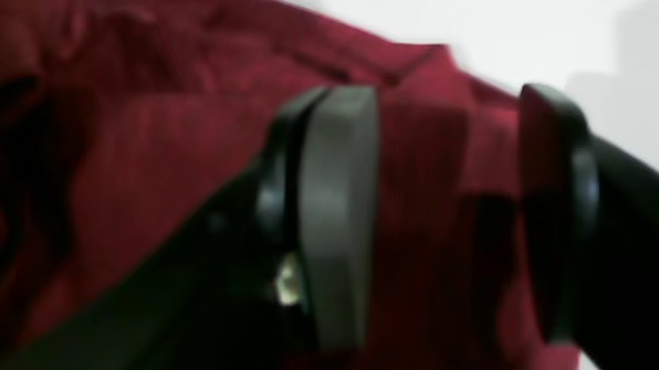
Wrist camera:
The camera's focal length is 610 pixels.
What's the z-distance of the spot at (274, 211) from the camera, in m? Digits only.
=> 0.087
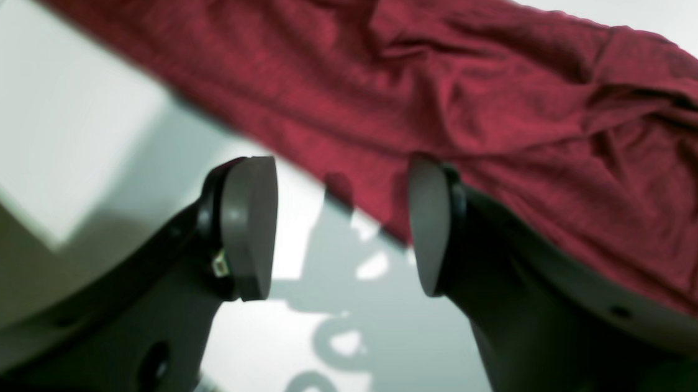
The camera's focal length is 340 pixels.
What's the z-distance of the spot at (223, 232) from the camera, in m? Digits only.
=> 0.083
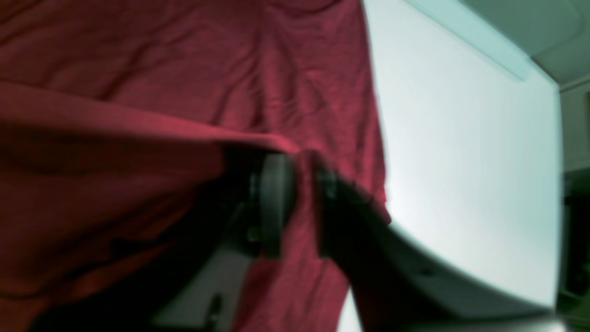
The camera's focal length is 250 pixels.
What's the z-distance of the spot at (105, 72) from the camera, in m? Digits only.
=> 0.177
